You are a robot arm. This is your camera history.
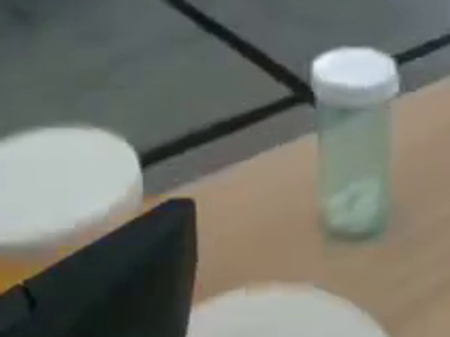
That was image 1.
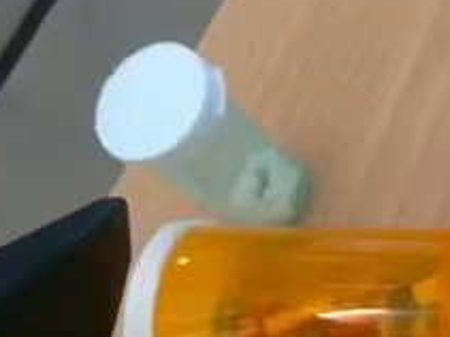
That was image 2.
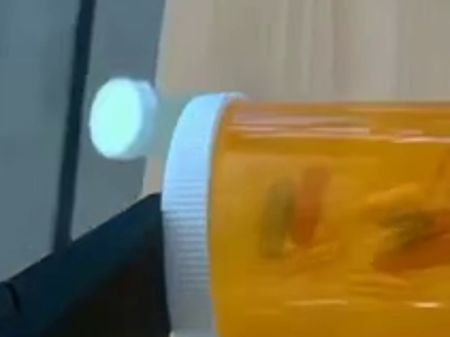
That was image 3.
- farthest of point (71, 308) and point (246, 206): point (246, 206)
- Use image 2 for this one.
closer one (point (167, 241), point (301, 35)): point (167, 241)
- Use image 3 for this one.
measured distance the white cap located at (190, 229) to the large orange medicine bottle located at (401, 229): 3 cm
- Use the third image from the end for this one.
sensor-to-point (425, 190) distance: 25 cm
